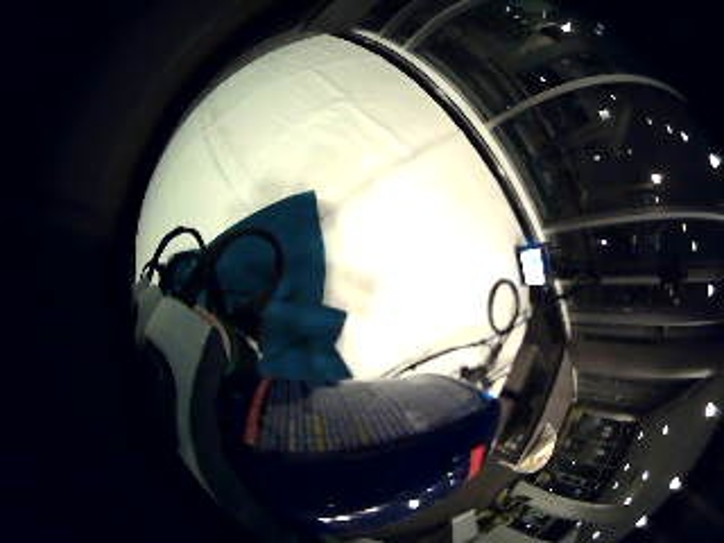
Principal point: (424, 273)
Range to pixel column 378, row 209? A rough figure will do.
12 inches
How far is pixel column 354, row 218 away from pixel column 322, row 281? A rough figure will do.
4 inches
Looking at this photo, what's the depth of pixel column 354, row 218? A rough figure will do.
11 inches
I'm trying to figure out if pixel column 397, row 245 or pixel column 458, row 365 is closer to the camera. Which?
pixel column 397, row 245
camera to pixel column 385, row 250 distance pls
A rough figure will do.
12 inches
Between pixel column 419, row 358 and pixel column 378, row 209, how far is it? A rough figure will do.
12 inches
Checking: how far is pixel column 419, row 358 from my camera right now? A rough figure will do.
14 inches
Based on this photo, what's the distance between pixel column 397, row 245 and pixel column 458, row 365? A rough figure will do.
12 inches
